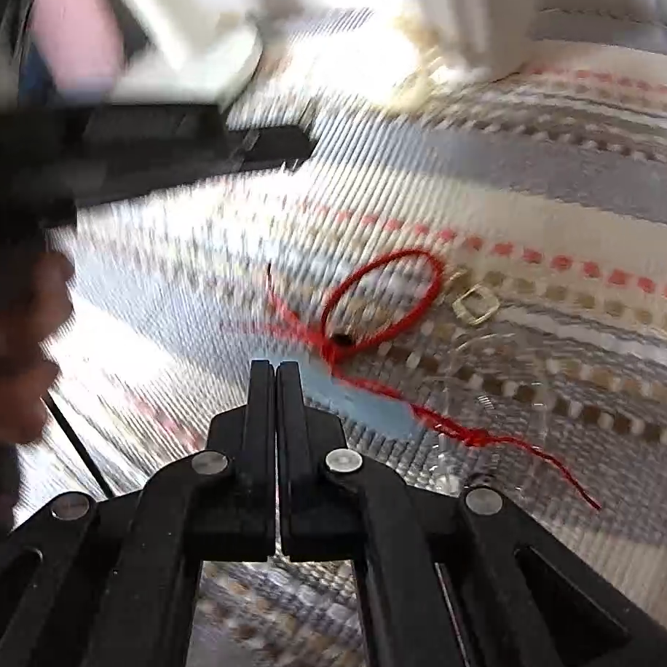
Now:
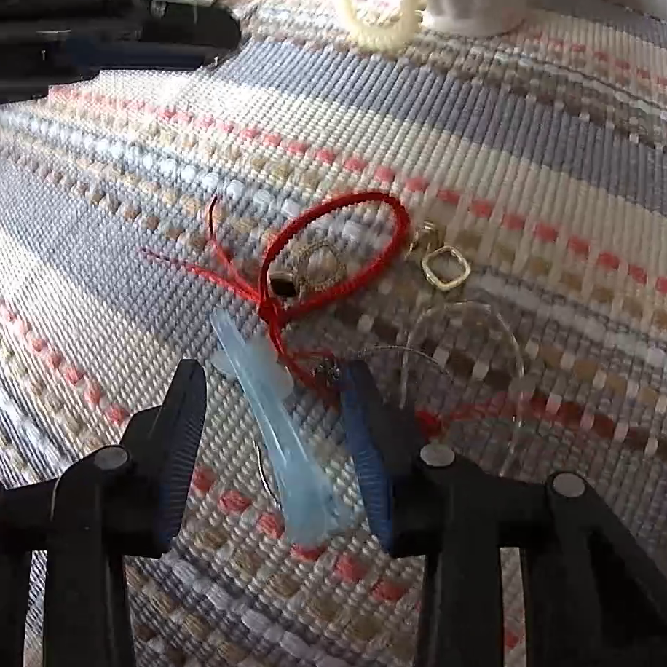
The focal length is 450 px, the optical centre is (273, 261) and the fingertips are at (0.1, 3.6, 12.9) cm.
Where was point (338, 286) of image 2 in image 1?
[386, 332]
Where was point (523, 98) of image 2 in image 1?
[534, 137]
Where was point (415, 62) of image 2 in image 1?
[436, 118]
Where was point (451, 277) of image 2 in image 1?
[481, 312]
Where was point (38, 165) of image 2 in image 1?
[118, 251]
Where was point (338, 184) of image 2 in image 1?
[381, 243]
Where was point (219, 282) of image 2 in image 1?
[291, 340]
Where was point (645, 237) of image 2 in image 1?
[652, 249]
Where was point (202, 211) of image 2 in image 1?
[270, 279]
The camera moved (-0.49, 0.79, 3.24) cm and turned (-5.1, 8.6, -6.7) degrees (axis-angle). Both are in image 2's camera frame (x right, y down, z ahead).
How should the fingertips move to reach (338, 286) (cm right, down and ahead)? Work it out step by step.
Match in image 1: (386, 332)
Lens distortion: too large to triangulate
Estimated depth ≈ 14.5 cm
Right of the camera = (x − centre x) × depth ÷ focal length = (338 − 273) × 14.5 ÷ 450 = 2.1 cm
Down from the camera = (y − centre y) × depth ÷ focal length = (286 − 261) × 14.5 ÷ 450 = 0.8 cm
Offset = (right, down, depth) − fingertips = (2.1, 0.8, 14.5) − (0.1, 3.6, 12.9) = (2.0, -2.8, 1.6) cm
Between the fingers? no
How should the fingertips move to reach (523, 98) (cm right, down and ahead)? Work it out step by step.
Match in image 1: (534, 137)
Lens distortion: large, but it mostly cancels out here
With the camera's turn undone = (534, 137) rotated by (5.1, -8.6, 6.7) degrees = (470, 130)
Shift in x = 470 − 523 = -53 px
Pixels from centre = 470 − 273 = 197 px
Depth = (focal length × move right − pixels from centre × move ahead) ÷ shift = (450 × (-0.49) − 197 × 3.24) ÷ (-53) = (-220.5 − 638.28) ÷ (-53) = -858.78 ÷ (-53) = 16.2 cm
Right of the camera ≈ 10.7 cm
Down from the camera ≈ -7.0 cm
Offset = (right, down, depth) − fingertips = (10.7, -7.0, 16.2) − (0.1, 3.6, 12.9) = (10.6, -10.6, 3.3) cm
Between the fingers? no
